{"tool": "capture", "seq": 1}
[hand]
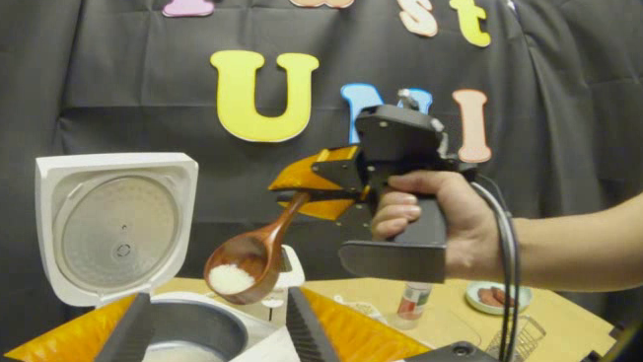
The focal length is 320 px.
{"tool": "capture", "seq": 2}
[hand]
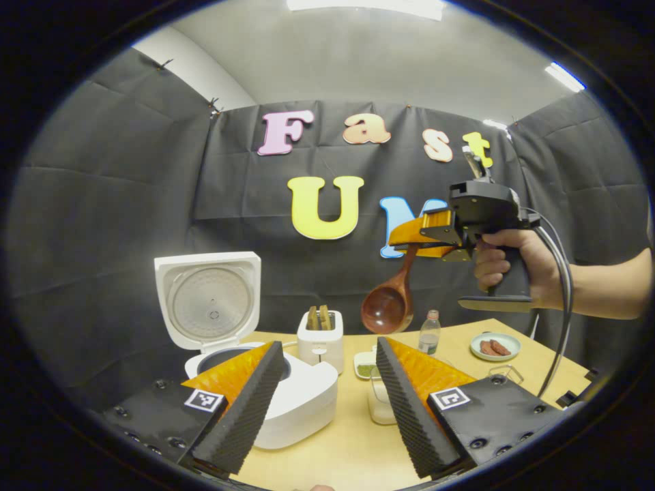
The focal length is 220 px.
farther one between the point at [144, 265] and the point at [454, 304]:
The point at [454, 304].
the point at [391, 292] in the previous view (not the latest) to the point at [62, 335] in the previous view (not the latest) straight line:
886 mm.
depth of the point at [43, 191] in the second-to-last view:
245 mm.
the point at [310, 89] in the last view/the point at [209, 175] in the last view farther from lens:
The point at [310, 89] in the last view.
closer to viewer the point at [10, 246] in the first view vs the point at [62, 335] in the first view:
The point at [62, 335] in the first view.
